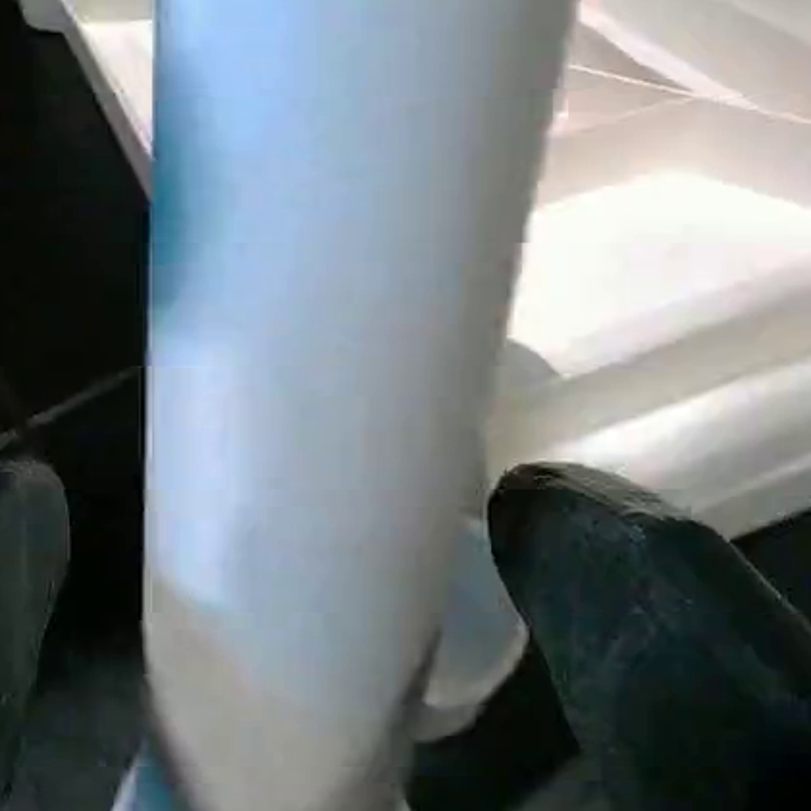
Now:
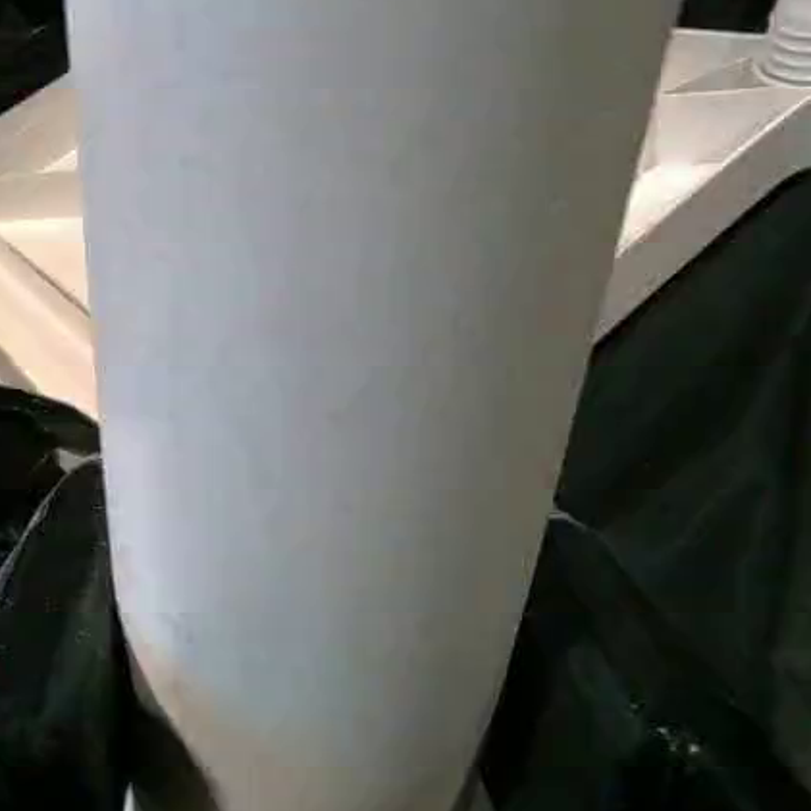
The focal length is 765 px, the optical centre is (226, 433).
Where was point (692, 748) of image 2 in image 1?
on the gripper
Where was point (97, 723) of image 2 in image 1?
on the gripper
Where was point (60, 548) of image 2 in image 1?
on the gripper
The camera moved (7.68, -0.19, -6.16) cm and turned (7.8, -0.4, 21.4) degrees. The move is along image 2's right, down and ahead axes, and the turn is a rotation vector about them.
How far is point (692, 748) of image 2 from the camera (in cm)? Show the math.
Match in image 1: it moves with the camera, so can't triangulate
Estimated depth ≈ 5.5 cm
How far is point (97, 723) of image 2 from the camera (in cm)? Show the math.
Match in image 1: it moves with the camera, so can't triangulate
Estimated depth ≈ 6.2 cm
